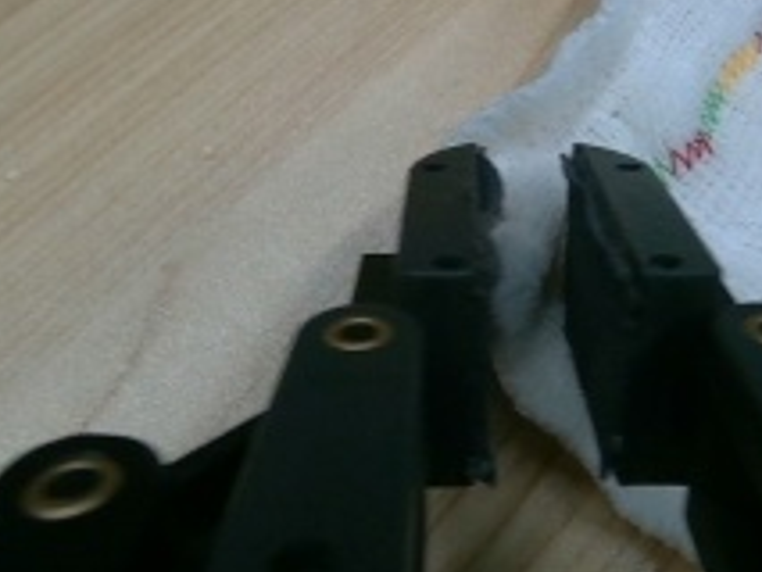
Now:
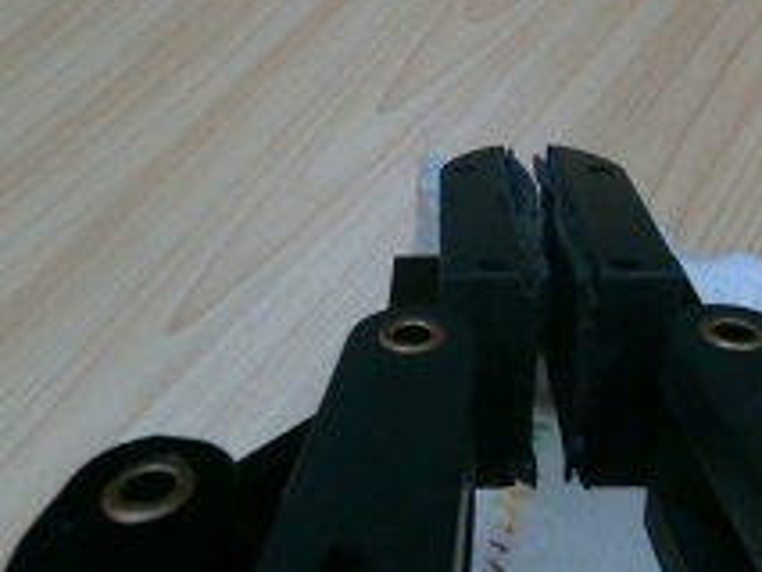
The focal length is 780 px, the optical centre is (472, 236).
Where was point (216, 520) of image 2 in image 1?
on the gripper
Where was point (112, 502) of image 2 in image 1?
on the gripper
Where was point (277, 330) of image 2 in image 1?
out of view
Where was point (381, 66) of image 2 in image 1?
out of view
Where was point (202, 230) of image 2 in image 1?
out of view
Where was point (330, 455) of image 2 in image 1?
on the gripper
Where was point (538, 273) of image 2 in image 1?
on the gripper
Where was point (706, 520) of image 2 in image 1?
on the gripper
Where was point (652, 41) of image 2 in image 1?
out of view
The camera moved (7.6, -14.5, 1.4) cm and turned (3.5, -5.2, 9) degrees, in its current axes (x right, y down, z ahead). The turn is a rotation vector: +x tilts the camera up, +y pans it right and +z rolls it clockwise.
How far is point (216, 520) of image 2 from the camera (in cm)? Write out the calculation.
Match in image 1: it moves with the camera, so can't triangulate
Estimated depth ≈ 5.9 cm
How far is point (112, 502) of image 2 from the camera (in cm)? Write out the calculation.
Match in image 1: it moves with the camera, so can't triangulate
Estimated depth ≈ 6.0 cm
